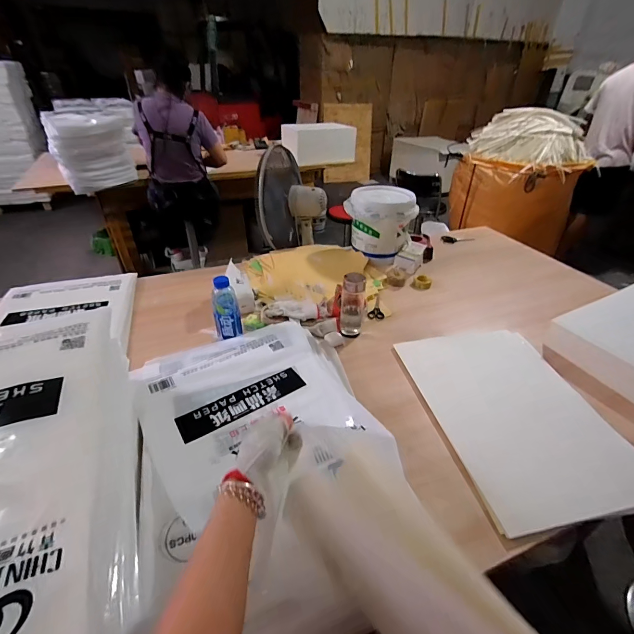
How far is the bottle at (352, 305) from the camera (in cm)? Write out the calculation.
Opposite edges: (355, 272), (350, 338)
Physical span across the view ≈ 18.7 cm
Span in the image = sqrt((355 - 350)^2 + (338 - 272)^2) = 66 px
Focal length ≈ 350 px
Distance = focal length * physical span / span in the image = 350 * 18.7 / 66 = 99.2 cm
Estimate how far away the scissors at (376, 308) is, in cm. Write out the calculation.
Opposite edges: (377, 294), (377, 320)
Physical span across the view ≈ 8.3 cm
Span in the image = 320 - 294 = 26 px
Distance = focal length * physical span / span in the image = 350 * 8.3 / 26 = 111.7 cm
